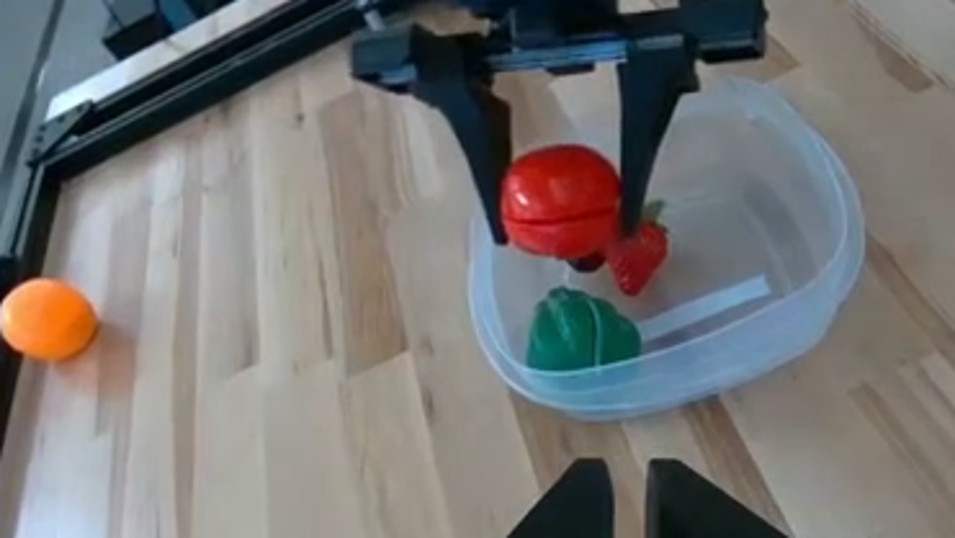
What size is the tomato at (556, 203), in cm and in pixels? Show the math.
Physical size ≈ 4.7 cm
Edge pixels: (503, 203), (619, 203)
Size in the image = 619 - 503 = 116 px
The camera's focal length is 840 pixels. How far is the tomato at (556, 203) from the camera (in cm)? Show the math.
Depth = focal length × physical size / size in the image = 840 × 4.7 / 116 = 34.0 cm
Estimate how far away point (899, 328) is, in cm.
34.7
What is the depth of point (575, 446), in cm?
36.9
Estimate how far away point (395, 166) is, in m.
0.55
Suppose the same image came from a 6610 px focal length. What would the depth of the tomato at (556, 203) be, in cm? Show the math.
Depth = focal length × physical size / size in the image = 6610 × 4.7 / 116 = 267.8 cm
